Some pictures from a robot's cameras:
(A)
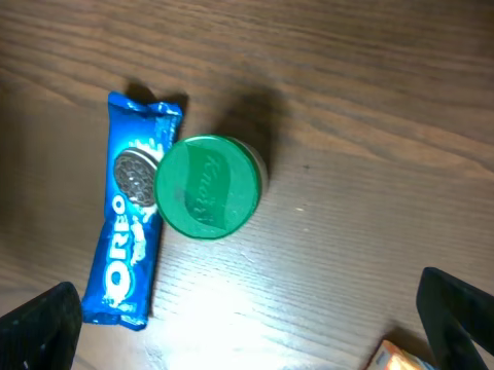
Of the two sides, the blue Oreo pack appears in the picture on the left.
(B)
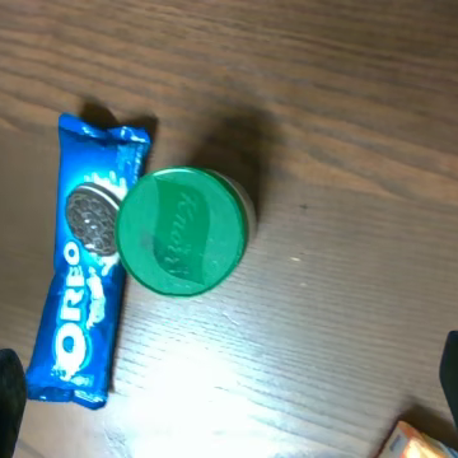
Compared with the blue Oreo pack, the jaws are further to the right in the image.
